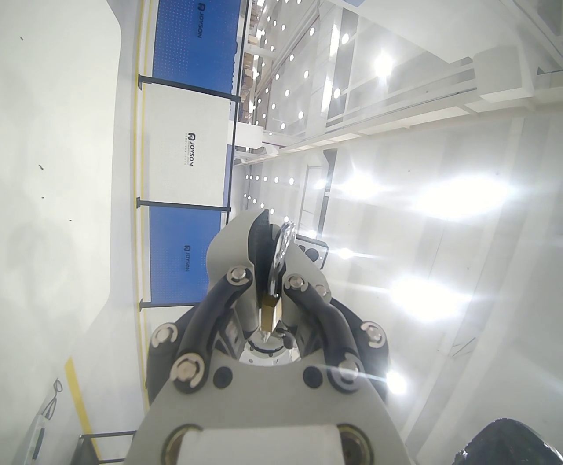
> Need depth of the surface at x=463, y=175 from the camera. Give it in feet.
about 10.6 feet
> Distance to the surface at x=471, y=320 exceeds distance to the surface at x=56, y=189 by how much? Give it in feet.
about 9.2 feet
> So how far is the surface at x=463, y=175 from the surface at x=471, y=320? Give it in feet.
about 7.6 feet
